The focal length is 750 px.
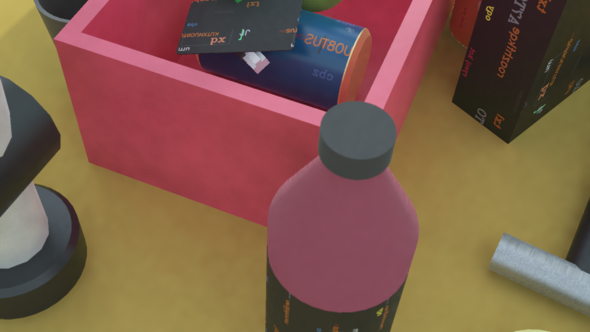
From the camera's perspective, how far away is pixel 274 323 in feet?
1.26

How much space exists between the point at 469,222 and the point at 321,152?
0.856ft

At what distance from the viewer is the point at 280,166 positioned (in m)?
0.46

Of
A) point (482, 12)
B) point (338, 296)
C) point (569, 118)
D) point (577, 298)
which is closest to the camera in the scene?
point (338, 296)

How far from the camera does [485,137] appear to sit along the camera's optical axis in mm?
576

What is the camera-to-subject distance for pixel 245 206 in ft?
1.67

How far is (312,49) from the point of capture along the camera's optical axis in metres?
0.54

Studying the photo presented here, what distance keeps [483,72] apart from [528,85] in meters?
0.04

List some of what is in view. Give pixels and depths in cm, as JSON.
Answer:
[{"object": "bottle", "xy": [341, 231], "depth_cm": 31.0}, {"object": "card", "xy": [240, 26], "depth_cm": 53.3}]

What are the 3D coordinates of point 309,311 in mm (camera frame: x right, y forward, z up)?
(7, 345, -67)

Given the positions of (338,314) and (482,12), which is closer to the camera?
(338,314)

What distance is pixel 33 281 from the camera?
1.466 feet

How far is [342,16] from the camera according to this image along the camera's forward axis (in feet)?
2.14

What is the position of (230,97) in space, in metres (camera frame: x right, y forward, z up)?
(-0.037, 0.428, 0.039)

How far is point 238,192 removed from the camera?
0.50 metres

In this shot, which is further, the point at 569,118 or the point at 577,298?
the point at 569,118

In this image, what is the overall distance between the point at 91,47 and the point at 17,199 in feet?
0.33

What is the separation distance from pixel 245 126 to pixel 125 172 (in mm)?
135
